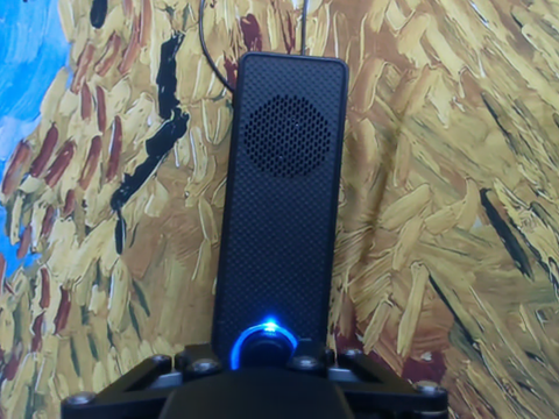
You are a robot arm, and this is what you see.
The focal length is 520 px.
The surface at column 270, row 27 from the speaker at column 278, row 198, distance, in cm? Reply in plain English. The segment joining the surface at column 270, row 27 and the speaker at column 278, row 198 has a length of 12.3 cm.
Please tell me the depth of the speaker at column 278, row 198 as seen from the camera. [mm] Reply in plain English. The range from the camera to the speaker at column 278, row 198 is 268 mm.
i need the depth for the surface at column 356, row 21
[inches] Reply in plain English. The surface at column 356, row 21 is at a depth of 13.1 in.
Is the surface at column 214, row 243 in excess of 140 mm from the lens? Yes.
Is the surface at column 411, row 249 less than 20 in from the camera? Yes.
